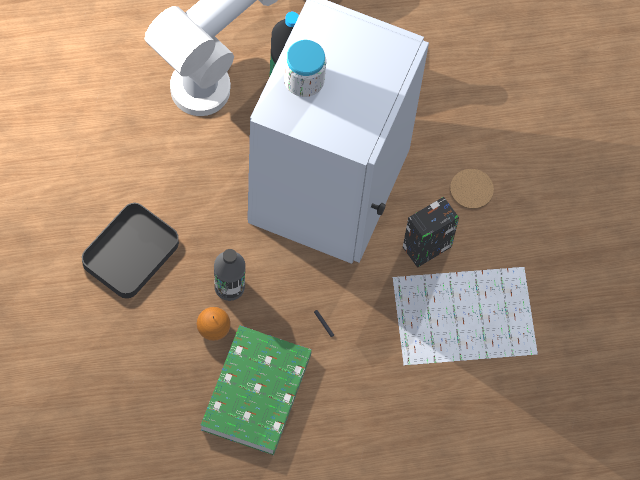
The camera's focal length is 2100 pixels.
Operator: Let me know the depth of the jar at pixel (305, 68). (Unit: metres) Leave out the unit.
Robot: 4.20
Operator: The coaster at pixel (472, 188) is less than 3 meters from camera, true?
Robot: No.
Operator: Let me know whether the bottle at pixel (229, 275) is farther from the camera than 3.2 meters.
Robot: Yes.
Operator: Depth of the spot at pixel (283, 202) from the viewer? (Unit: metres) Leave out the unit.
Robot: 4.55
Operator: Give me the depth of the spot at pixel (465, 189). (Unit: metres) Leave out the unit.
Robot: 4.77
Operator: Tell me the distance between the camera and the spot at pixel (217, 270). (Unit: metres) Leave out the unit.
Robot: 4.53
